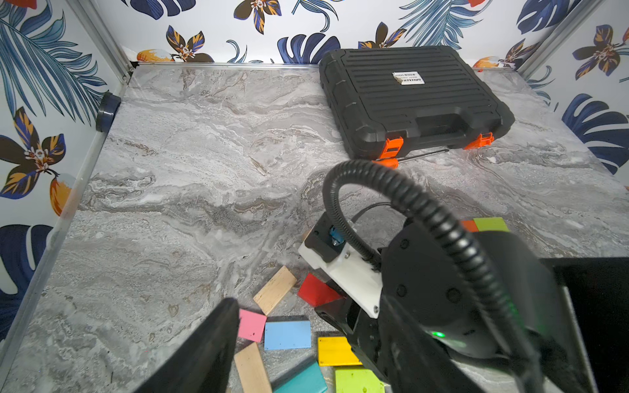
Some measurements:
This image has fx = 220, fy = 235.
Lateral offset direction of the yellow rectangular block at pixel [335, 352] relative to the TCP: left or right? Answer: Hmm, right.
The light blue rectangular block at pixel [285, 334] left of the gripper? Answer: yep
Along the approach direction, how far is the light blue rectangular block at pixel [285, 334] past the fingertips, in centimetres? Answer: 11.1 cm from the fingertips.
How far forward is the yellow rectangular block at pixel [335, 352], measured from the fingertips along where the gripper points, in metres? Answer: 0.100 m forward.
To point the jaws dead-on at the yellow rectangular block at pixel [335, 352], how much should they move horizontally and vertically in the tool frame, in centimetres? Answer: Move 3.3 cm right and 22.1 cm down.
